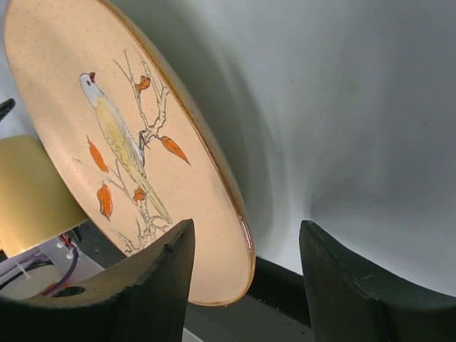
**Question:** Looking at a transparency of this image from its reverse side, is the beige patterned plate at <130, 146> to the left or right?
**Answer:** Right

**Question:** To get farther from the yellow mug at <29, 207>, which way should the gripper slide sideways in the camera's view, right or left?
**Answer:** Right

